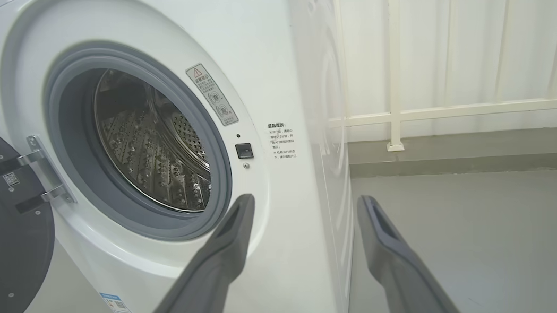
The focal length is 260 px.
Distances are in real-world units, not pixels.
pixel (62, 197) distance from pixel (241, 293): 384 mm
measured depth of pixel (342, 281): 471 mm
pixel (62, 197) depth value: 512 mm
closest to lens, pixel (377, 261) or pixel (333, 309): pixel (377, 261)
